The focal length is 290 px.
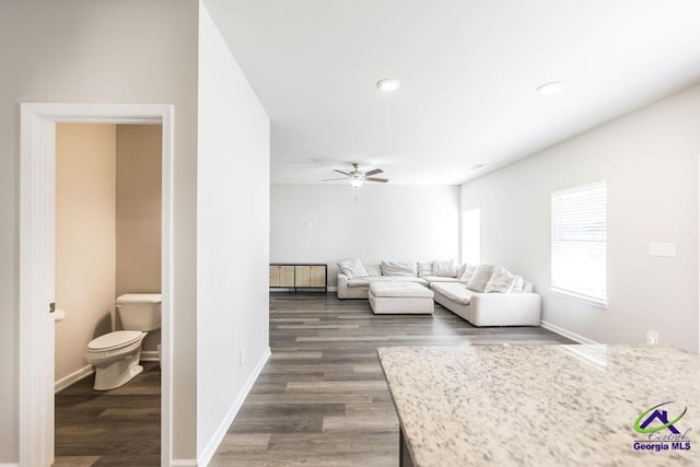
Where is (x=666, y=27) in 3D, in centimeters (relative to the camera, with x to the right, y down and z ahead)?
(193, -126, 180)

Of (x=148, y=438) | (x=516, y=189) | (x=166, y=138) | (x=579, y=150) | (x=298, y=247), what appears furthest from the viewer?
(x=298, y=247)

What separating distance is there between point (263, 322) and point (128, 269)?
1472mm

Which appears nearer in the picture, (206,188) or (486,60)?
(206,188)

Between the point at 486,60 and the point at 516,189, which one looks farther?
the point at 516,189

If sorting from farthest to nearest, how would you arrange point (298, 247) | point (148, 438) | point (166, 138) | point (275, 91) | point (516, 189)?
1. point (298, 247)
2. point (516, 189)
3. point (275, 91)
4. point (148, 438)
5. point (166, 138)

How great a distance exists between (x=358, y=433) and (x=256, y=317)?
4.50 feet

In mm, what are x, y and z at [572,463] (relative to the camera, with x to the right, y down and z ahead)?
(429, 442, 567)

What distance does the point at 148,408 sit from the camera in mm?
2244

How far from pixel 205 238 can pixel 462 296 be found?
4.21m

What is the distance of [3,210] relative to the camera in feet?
5.34

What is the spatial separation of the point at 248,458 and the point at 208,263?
120 cm

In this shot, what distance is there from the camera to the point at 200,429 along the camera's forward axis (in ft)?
5.45

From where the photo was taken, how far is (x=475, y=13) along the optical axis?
1.70 metres

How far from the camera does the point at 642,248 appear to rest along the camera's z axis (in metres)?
2.98

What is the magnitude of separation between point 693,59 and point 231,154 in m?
3.41

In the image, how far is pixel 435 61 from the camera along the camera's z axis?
218 cm

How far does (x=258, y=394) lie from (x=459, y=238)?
6280mm

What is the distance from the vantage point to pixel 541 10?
65.7 inches

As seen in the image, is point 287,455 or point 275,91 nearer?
point 287,455

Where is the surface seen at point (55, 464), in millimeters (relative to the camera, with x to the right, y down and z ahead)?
(-1716, 1344, 1714)

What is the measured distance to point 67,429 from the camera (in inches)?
78.7

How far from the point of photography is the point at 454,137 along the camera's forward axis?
152 inches
